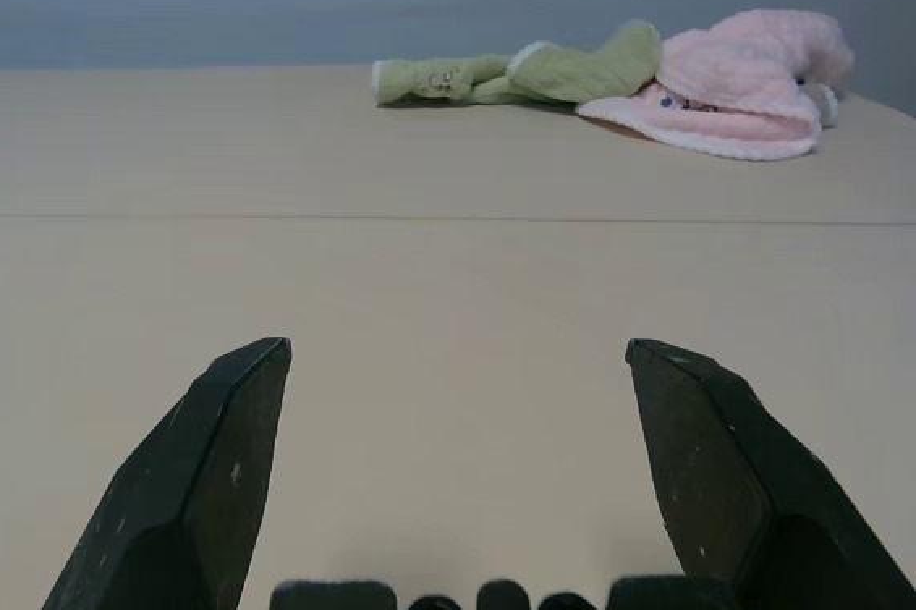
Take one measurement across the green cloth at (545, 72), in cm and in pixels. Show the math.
Physical span ~ 28.5 cm
Edges: (376, 99), (659, 54)
Span in pixels = sqrt((659 - 376)**2 + (99 - 54)**2) = 287 px
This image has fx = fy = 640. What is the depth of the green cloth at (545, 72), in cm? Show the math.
Depth = focal length * physical span / span in pixels = 640 * 28.5 / 287 = 63.6 cm
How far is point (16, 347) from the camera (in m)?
0.306
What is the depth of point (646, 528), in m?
0.203
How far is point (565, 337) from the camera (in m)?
0.301
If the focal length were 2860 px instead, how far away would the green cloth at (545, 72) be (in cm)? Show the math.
Depth = focal length * physical span / span in pixels = 2860 * 28.5 / 287 = 284.0 cm
